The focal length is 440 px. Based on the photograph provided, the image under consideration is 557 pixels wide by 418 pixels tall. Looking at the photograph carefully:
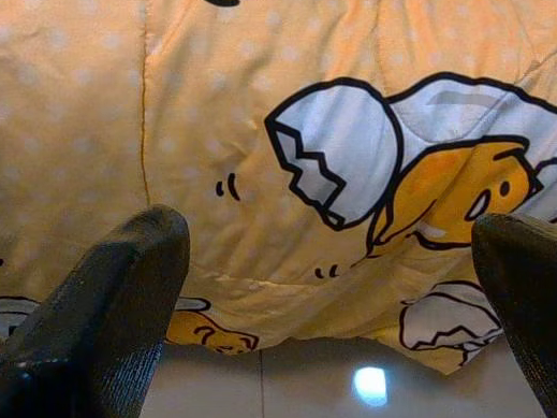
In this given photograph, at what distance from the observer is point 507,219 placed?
0.310 ft

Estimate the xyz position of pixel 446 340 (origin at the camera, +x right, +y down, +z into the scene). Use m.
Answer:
(0.211, 0.164, 0.542)

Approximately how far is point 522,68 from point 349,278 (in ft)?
0.764

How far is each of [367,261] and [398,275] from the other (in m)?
0.060

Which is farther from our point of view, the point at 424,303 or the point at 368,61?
the point at 424,303

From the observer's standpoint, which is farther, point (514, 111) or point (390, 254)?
point (390, 254)

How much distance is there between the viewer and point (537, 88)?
319mm

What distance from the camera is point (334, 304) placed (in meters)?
0.474

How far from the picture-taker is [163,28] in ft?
0.870

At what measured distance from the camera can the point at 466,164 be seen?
1.083 feet

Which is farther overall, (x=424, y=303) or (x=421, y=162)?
(x=424, y=303)

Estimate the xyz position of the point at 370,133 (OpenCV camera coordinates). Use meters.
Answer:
(0.065, -0.053, 0.302)

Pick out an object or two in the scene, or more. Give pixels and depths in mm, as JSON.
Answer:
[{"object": "blanket", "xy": [385, 147], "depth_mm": 307}]

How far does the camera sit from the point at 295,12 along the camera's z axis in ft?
0.928

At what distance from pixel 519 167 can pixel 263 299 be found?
0.260 metres

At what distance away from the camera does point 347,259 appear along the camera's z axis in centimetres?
37.8

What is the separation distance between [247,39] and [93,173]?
0.442 feet

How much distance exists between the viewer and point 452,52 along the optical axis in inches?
12.14
